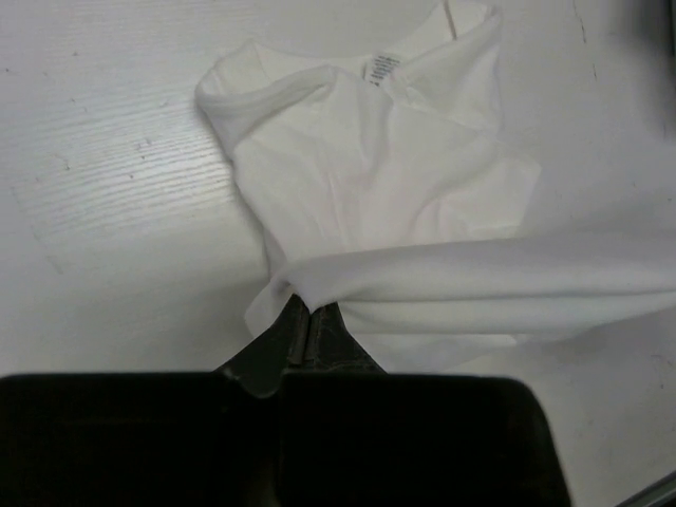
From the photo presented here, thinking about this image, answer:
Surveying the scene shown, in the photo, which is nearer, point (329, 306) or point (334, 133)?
point (329, 306)

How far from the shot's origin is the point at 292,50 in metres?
0.284

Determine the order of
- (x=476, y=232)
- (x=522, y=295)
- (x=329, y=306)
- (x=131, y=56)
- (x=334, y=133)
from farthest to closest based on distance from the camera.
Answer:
(x=476, y=232), (x=334, y=133), (x=131, y=56), (x=522, y=295), (x=329, y=306)

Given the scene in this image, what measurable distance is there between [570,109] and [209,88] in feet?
1.008

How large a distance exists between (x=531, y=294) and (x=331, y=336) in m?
0.099

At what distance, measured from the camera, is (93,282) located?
26.0cm

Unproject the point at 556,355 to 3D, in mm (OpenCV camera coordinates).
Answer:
(211, 91, 383)

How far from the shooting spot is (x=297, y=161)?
29.0cm

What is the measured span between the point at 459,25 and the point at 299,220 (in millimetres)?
202

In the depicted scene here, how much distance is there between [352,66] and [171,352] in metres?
0.237

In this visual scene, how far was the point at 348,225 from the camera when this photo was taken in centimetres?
30.4

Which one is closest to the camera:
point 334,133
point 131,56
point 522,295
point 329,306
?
point 329,306

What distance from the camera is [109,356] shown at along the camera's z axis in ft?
0.873

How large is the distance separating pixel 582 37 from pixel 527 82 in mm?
73

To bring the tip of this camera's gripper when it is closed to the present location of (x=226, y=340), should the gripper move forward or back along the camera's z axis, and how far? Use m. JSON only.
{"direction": "forward", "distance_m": 0.139}

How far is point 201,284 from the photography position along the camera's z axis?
0.918 feet

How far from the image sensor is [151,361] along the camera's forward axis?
0.274 meters

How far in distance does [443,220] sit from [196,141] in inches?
7.64

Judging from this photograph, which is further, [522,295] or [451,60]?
[451,60]

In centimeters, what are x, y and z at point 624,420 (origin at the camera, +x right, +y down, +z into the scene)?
(30.1, 16.7, 41.9)

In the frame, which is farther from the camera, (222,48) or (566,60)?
(566,60)

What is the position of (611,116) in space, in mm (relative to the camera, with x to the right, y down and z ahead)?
(259, -130, 378)

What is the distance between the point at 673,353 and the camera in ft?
1.420

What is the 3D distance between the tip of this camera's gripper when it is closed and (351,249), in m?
0.156

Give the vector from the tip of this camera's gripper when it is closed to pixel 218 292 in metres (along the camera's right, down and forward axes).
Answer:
(-0.071, 0.007, 0.134)

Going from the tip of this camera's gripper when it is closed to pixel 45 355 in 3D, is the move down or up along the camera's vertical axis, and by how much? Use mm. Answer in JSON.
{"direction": "down", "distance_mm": 44}

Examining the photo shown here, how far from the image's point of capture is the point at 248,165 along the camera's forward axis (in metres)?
0.278
